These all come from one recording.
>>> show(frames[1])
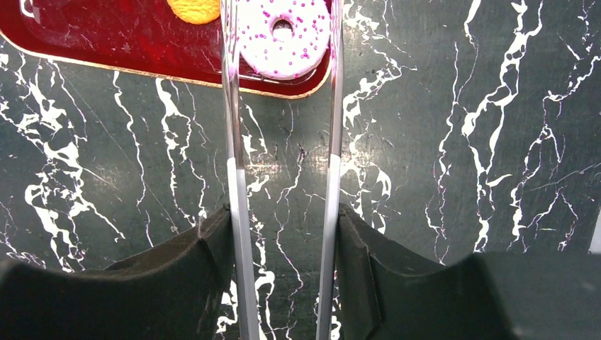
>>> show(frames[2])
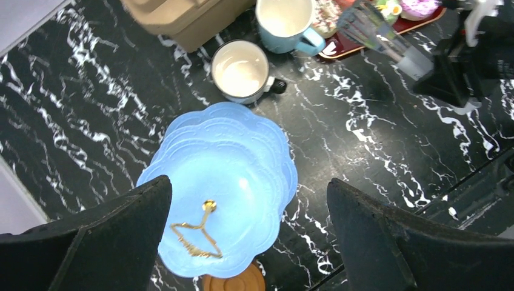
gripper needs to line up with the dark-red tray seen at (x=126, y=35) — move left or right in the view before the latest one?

left

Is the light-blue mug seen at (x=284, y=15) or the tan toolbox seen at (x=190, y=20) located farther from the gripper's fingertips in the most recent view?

the light-blue mug

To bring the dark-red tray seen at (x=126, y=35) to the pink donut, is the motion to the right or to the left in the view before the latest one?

right

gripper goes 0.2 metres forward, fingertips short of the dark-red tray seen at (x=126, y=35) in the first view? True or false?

false

